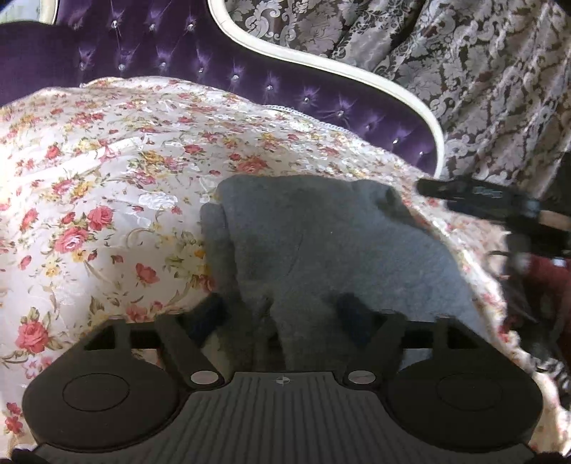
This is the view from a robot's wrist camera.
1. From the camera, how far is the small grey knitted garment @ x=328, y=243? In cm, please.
The small grey knitted garment @ x=328, y=243 is at a depth of 18 cm.
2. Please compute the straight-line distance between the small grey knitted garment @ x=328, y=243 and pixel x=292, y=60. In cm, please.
A string stretched from the small grey knitted garment @ x=328, y=243 to pixel x=292, y=60 would measure 59 cm.
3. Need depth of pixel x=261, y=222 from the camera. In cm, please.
Pixel x=261, y=222 is at a depth of 19 cm.
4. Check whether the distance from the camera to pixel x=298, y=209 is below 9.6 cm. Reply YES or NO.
NO.
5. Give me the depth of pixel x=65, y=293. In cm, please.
The distance between the camera and pixel x=65, y=293 comes out to 11 cm.
